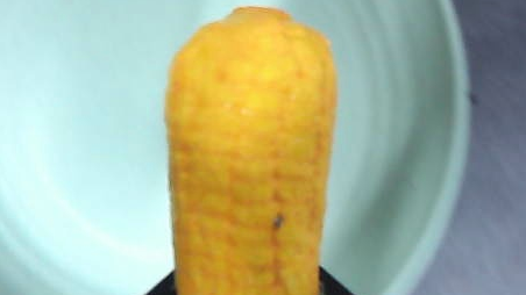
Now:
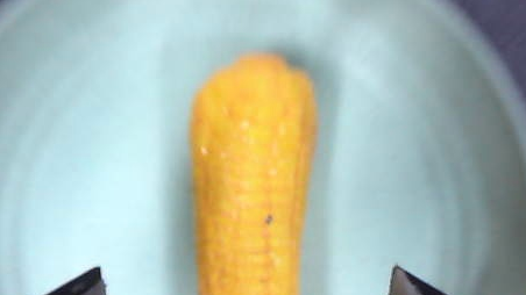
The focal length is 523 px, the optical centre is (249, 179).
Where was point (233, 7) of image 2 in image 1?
out of view
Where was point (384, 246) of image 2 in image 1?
hidden
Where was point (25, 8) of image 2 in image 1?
out of view
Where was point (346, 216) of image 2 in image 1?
hidden
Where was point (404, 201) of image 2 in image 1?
[340, 80]
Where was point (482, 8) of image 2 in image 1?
out of view
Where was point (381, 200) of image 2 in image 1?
hidden
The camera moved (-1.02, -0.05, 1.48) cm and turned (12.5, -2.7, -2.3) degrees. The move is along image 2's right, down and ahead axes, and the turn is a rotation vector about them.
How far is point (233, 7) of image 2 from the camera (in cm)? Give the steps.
In image 1: out of view, so can't triangulate
Depth ≈ 18.4 cm
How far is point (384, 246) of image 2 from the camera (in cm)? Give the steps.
In image 1: hidden, so can't triangulate
Depth ≈ 19.0 cm
